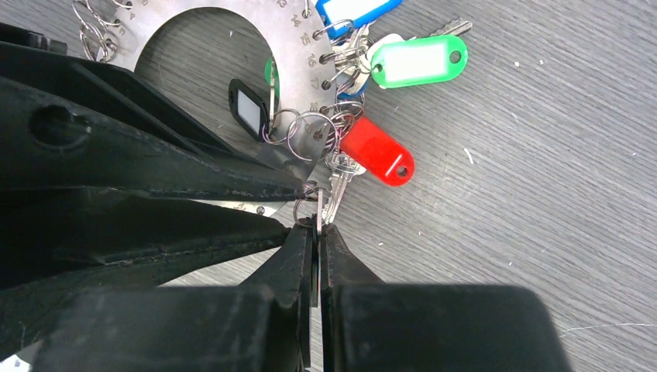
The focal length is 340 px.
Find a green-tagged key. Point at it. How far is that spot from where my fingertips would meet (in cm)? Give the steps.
Where the fingertips would meet: pixel (317, 231), depth ≈ 14.9 cm
Green-tagged key: pixel (428, 60), depth ≈ 16.0 cm
Forward = object depth - fingertip depth = 16.0 - 14.9 = 1.1 cm
Right of the fingertips ≈ 5.3 cm
Down from the fingertips ≈ -8.0 cm
Distance = √(forward² + right² + down²) = √(1.1² + 5.3² + (-8.0)²) = 9.7 cm
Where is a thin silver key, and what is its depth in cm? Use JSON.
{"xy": [343, 164], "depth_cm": 17.4}
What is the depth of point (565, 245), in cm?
18.9
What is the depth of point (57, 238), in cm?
7.9
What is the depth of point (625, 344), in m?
0.201
